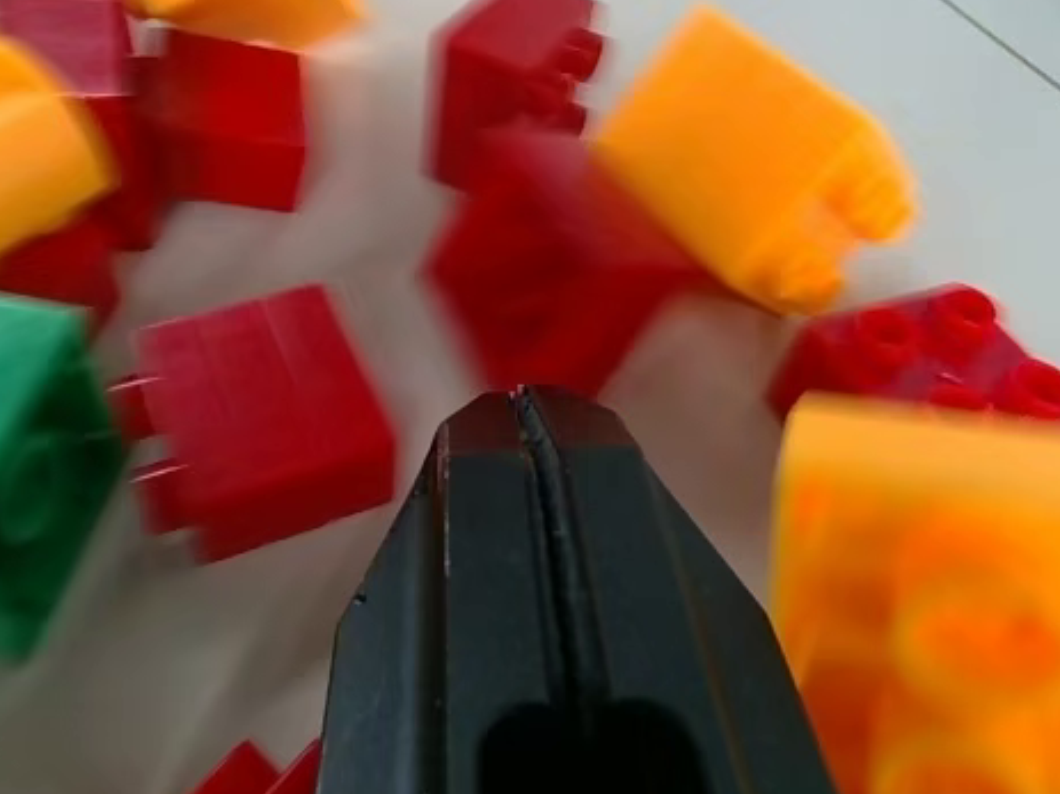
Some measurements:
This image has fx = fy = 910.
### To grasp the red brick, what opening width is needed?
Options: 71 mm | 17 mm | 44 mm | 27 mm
27 mm

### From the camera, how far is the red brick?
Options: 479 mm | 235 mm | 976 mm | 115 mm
115 mm

